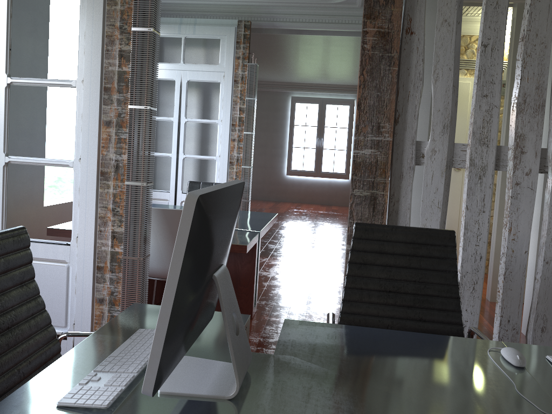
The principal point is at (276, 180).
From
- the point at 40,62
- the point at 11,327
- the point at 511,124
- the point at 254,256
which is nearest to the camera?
the point at 11,327

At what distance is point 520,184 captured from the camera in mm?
2234

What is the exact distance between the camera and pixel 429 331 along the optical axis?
1.90m

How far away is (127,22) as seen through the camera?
248 cm

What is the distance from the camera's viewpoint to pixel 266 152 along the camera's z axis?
480 inches

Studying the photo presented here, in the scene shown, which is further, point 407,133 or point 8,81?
point 8,81

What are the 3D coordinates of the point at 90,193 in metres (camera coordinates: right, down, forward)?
(-1.00, 0.07, 2.57)

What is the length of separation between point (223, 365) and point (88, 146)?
1703mm

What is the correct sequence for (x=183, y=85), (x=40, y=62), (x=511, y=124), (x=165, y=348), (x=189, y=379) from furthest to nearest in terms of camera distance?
(x=183, y=85) → (x=40, y=62) → (x=511, y=124) → (x=189, y=379) → (x=165, y=348)

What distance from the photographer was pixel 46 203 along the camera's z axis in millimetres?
2630

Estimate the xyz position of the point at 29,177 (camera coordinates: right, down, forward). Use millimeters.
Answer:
(-1358, -18, 2634)

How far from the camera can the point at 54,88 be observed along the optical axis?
2587mm

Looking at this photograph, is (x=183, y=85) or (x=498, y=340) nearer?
(x=498, y=340)

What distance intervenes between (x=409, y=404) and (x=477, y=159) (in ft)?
4.73

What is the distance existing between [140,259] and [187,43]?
4098mm

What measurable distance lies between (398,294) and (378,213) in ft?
1.49

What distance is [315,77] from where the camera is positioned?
1080 cm

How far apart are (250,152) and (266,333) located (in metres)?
2.59

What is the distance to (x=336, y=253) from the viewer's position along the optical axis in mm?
6278

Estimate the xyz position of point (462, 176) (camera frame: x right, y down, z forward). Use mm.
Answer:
(2196, -44, 5612)

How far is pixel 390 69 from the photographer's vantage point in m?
2.24

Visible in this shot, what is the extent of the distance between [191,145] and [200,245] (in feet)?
17.1

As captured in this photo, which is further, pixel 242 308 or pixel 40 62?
pixel 242 308
